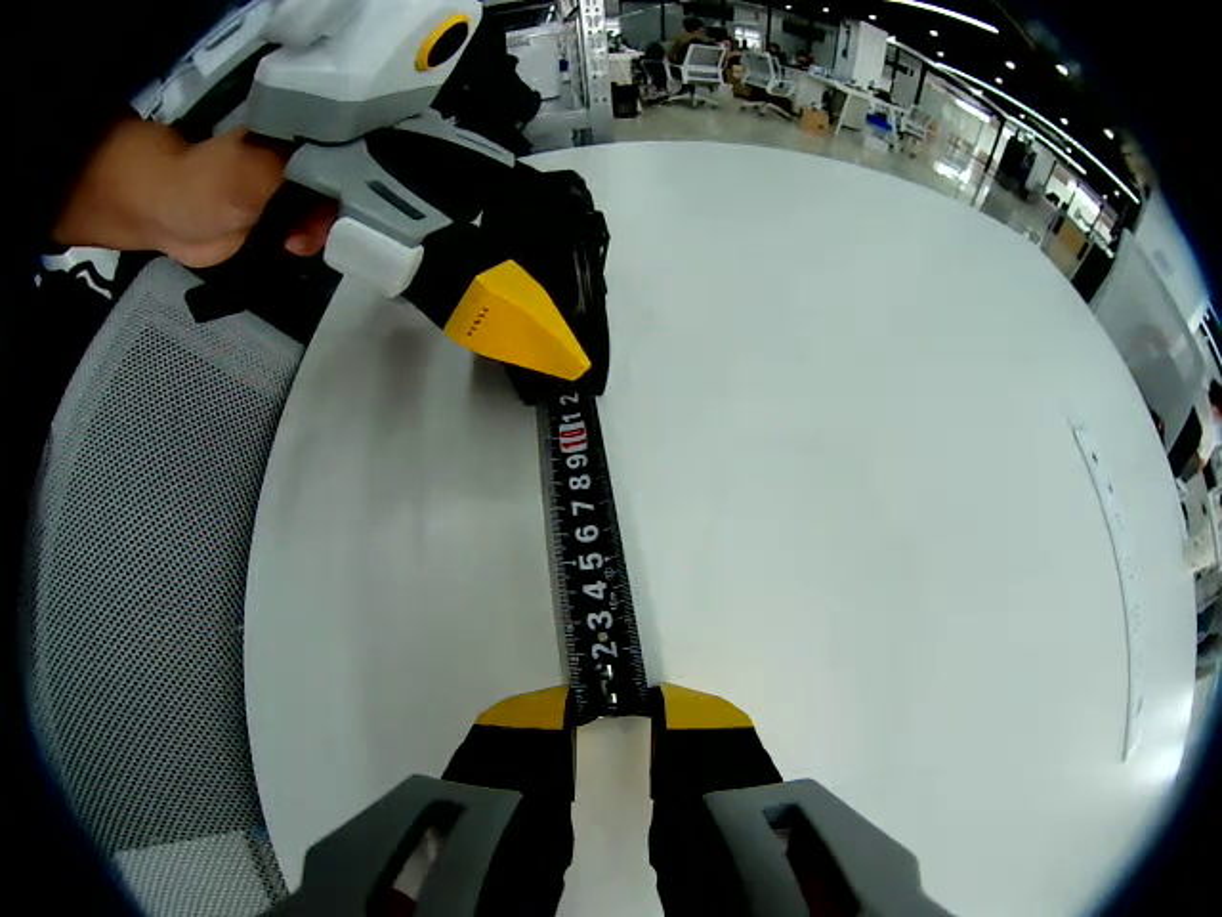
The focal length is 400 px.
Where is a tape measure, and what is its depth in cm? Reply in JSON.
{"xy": [608, 686], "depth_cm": 10.7}
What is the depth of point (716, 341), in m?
0.186
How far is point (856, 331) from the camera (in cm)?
18.7
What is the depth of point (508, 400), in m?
0.181
